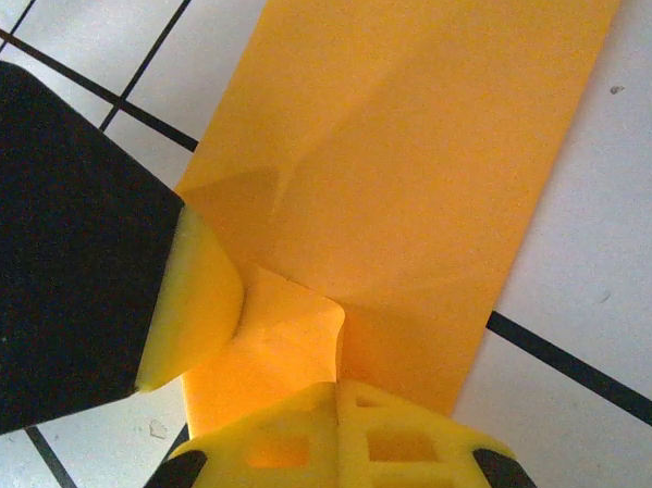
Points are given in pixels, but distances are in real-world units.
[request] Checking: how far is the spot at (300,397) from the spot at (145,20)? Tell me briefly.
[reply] approx 158 millimeters
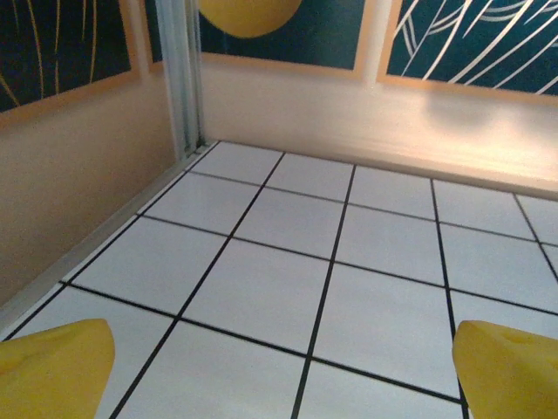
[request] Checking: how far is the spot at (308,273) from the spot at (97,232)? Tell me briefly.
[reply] approx 207 millimeters
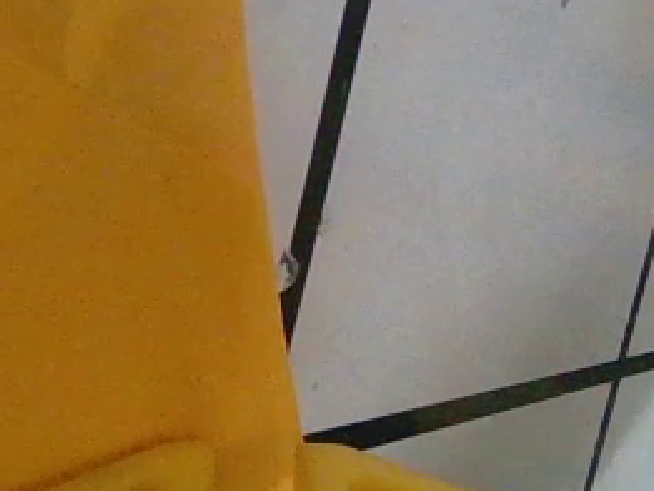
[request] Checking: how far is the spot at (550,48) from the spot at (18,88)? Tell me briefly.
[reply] approx 83 millimeters
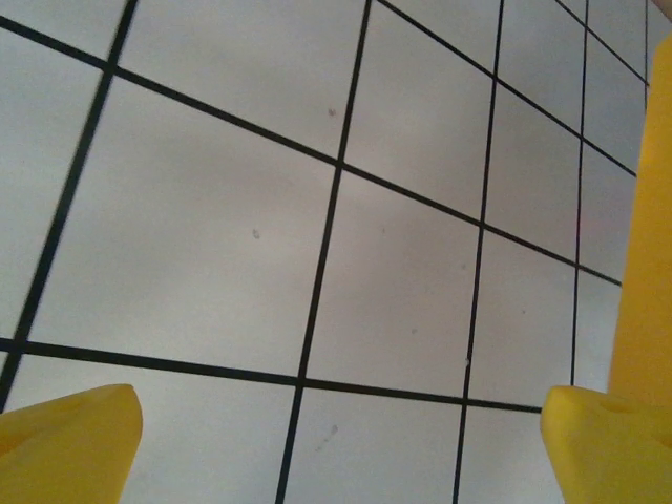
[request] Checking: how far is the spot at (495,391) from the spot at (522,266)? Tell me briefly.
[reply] approx 79 millimeters
